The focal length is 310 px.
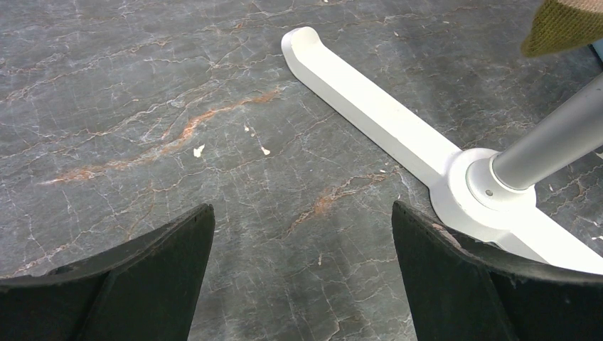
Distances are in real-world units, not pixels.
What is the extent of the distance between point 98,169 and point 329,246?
6.52 inches

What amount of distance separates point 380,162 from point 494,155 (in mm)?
73

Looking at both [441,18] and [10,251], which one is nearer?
[10,251]

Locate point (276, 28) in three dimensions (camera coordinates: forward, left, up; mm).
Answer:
(287, 28, 134)

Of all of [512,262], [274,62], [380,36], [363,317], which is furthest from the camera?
[380,36]

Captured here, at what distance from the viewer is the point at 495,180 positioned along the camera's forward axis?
176 mm

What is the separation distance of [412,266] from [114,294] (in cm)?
10.0

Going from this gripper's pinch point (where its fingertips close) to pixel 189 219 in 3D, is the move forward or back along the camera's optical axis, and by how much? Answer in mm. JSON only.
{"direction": "back", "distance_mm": 31}

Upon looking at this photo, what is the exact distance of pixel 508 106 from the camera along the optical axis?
0.261 metres

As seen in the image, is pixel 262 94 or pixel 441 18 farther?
pixel 441 18

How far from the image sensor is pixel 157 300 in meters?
0.091

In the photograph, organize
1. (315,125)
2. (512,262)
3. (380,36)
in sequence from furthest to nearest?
(380,36) > (315,125) > (512,262)

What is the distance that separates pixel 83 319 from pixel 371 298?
154 mm

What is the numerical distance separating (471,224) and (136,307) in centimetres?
18.1

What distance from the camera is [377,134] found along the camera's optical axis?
0.223m

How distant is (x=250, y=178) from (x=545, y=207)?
0.211 meters

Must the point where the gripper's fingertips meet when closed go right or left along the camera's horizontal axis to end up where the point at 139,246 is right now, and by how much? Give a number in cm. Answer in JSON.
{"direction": "left", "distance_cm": 4.9}

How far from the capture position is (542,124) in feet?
0.487

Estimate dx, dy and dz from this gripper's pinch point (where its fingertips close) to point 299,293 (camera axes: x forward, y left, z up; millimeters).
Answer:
(32, 2, -53)

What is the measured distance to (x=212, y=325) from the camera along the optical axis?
0.170m

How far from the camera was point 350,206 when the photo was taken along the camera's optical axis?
0.685ft

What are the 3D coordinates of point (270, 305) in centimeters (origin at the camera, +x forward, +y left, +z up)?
(17.7, 2.1, -7.8)

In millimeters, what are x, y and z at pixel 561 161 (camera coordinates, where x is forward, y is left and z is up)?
(147, -123, 5)

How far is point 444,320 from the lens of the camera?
0.305 feet

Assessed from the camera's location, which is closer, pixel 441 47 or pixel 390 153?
pixel 390 153

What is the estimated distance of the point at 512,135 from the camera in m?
0.247

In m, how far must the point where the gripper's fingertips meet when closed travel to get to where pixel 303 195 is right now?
0.061
